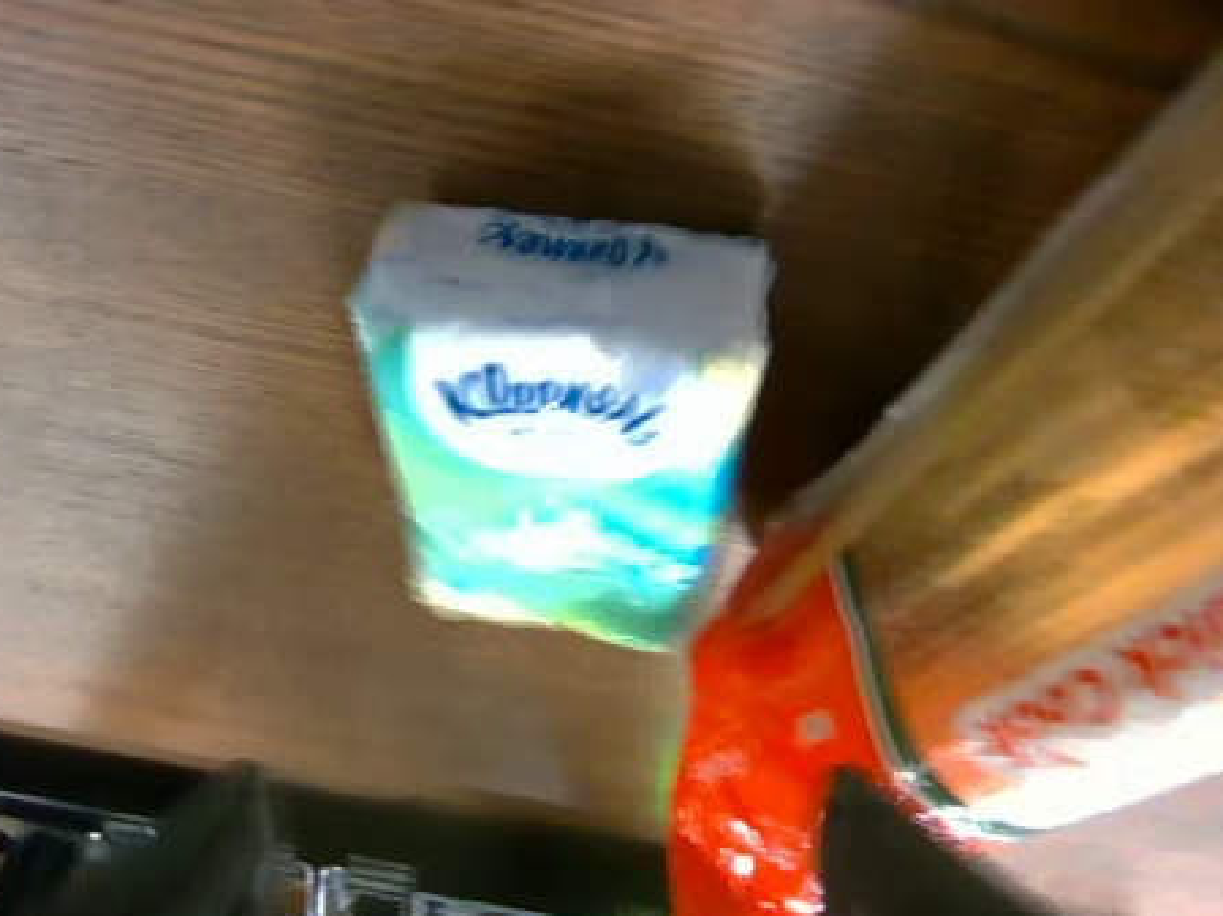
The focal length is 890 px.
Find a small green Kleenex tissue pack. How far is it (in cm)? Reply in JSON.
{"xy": [561, 422], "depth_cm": 11.7}
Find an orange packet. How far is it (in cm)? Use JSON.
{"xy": [1088, 599], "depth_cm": 9.5}
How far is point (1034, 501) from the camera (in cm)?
10.0
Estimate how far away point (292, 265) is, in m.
0.142
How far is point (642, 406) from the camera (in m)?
0.114
